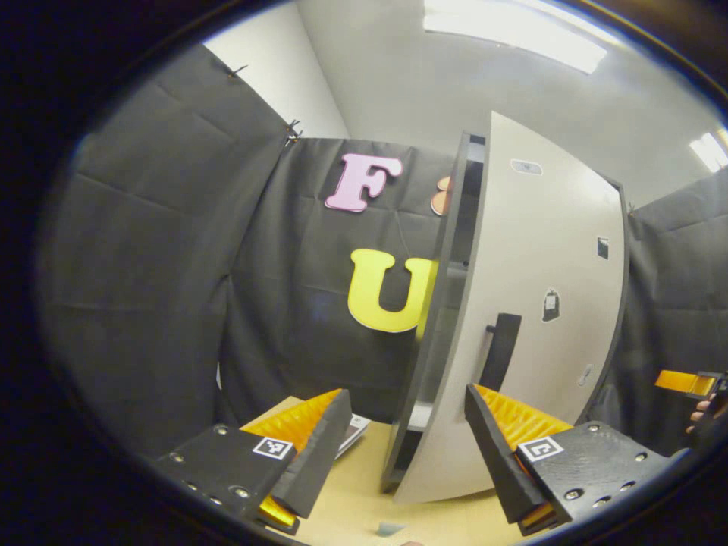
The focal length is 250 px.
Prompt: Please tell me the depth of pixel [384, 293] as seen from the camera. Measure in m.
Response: I'd estimate 1.027 meters.

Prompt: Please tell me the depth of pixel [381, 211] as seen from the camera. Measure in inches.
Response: It's roughly 43.4 inches from the lens.

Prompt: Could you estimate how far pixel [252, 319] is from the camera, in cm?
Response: Around 105.8 centimeters.

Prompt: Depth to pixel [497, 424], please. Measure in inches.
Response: About 3.2 inches.

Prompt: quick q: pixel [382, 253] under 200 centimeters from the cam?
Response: yes

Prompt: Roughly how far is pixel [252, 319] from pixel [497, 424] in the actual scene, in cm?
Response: Estimated: 116.0 centimeters.

